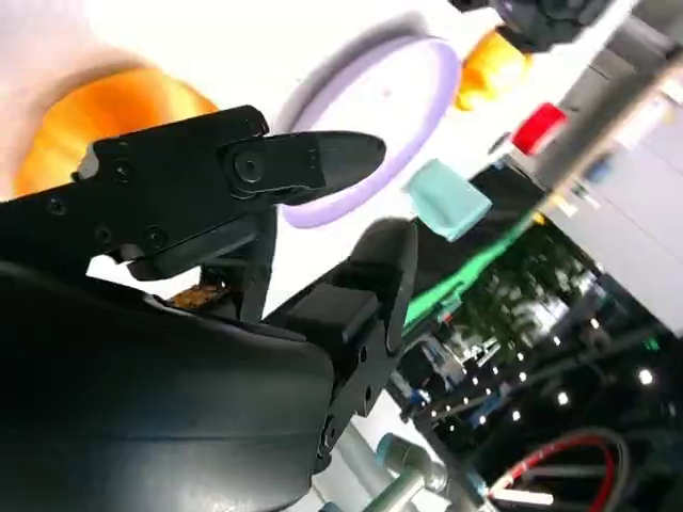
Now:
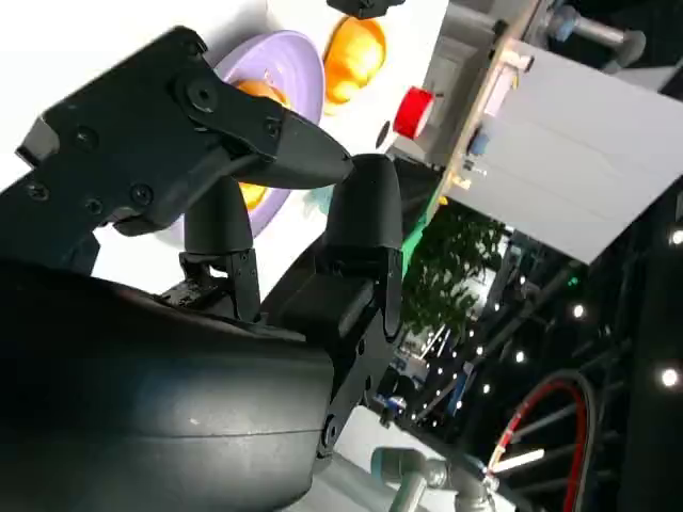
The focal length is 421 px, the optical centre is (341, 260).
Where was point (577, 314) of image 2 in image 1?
[645, 379]
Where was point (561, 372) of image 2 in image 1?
[602, 431]
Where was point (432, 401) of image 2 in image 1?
[457, 407]
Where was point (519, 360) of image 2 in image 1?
[561, 401]
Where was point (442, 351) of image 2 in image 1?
[484, 363]
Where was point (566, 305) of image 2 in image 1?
[632, 366]
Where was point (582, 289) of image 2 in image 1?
[658, 356]
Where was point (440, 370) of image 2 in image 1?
[475, 380]
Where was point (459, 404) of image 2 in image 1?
[482, 420]
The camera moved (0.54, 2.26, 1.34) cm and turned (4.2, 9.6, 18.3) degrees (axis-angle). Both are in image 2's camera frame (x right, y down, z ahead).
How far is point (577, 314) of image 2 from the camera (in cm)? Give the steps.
Same point in image 1: (645, 379)
Lens distortion: small
Without the rotation = (645, 379) rotated by (-4.2, -9.6, -18.3) degrees = (576, 316)
Shift in y = 316 - 314 = 2 px, too small to triangulate
Estimated depth ~ 435.0 cm
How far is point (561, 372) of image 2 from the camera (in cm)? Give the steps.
Same point in image 1: (602, 431)
Lens distortion: small
Without the rotation = (602, 431) rotated by (-4.2, -9.6, -18.3) degrees = (559, 375)
Shift in y = 375 - 372 = 3 px, too small to triangulate
Estimated depth ~ 419.7 cm
